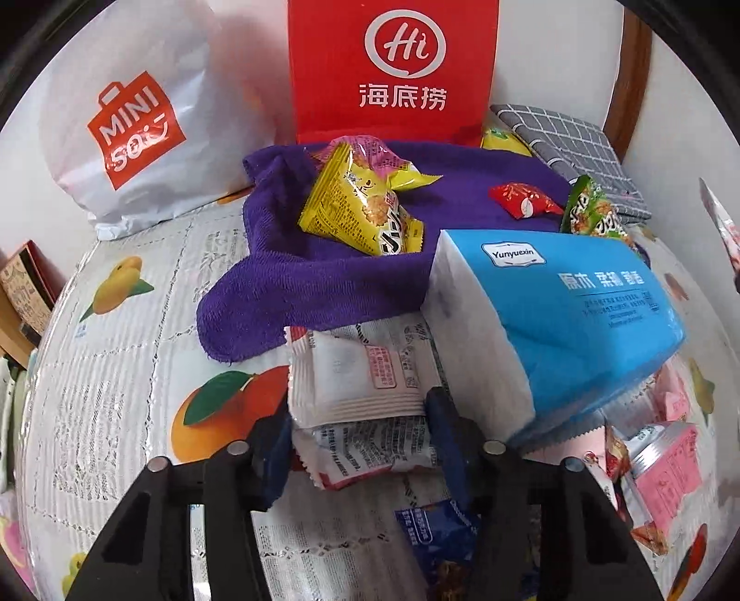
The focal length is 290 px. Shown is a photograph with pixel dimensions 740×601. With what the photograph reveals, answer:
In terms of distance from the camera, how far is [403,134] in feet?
0.849

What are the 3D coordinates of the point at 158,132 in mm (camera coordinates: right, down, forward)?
(-178, -163, 154)

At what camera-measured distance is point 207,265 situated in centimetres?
17.8

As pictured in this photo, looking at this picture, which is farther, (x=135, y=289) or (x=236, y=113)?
(x=236, y=113)

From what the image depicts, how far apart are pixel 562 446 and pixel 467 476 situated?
6.9 centimetres

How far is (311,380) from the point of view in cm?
10.2

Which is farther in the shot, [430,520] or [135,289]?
[135,289]

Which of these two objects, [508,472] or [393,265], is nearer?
[508,472]

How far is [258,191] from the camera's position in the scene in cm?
17.0

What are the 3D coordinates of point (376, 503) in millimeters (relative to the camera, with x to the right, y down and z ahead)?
(5, 72, 97)

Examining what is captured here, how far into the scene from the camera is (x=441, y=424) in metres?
0.091

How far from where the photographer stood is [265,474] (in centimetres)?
6.9

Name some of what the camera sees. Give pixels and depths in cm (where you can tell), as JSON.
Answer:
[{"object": "red candy", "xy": [523, 199], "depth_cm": 22.0}, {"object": "green packet", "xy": [592, 208], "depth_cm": 16.2}, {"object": "dark blue packet", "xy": [435, 523], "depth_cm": 8.5}, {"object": "fruit-print tablecloth", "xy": [116, 370]}, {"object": "blue tissue pack", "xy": [578, 315], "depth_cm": 8.2}, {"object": "purple towel", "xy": [301, 287], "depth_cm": 12.5}]

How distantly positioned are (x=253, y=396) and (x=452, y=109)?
32.9 centimetres

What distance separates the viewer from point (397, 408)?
0.100m

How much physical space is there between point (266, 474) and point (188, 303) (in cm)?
13.4

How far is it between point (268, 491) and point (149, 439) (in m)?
0.089

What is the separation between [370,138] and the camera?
0.618ft
